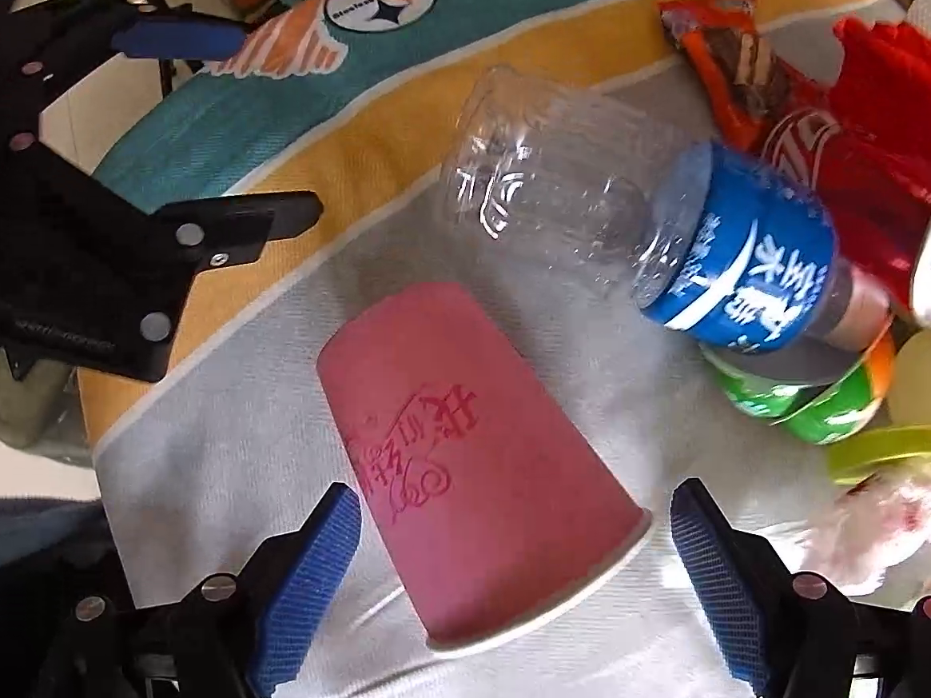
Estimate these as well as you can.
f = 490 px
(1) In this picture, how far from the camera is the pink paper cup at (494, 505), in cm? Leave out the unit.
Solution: 9.9
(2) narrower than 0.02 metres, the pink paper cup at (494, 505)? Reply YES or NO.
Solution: NO
